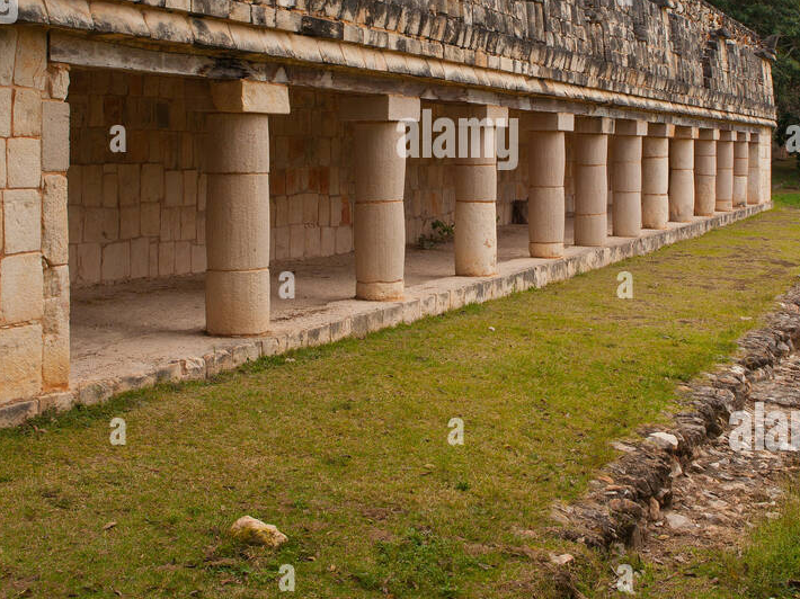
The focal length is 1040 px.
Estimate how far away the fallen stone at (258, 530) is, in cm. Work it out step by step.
Edge pixels: (231, 525), (287, 539)
Actual size ≈ 26.7 cm
Size in pixels = √((287 - 231)² + (539 - 525)²) = 58 px
Distance from the camera = focal length · actual size / size in pixels = 1040 · 26.7 / 58 = 478.8 cm
